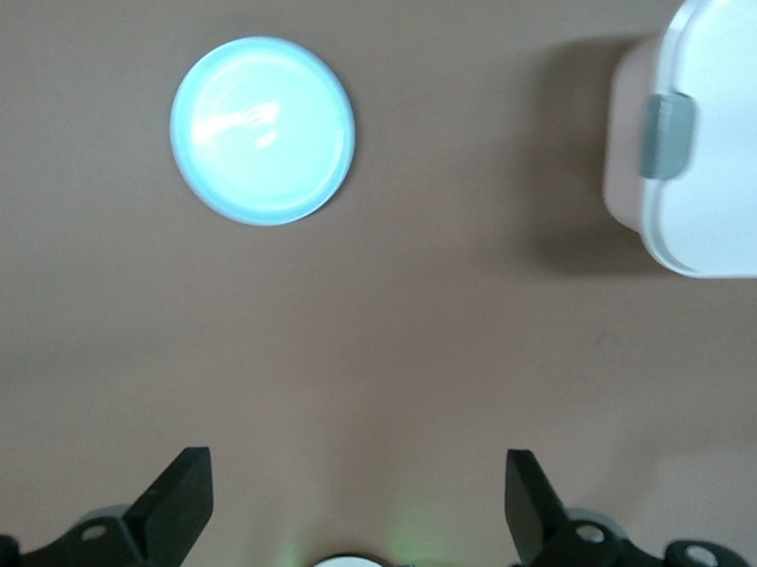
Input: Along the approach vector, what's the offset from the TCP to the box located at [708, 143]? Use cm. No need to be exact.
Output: 25
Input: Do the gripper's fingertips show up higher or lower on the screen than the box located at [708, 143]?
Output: lower
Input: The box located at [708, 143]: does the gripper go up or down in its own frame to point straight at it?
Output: up
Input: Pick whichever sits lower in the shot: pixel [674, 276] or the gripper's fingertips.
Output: the gripper's fingertips
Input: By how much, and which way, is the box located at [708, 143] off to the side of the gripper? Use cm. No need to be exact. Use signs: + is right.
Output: 27
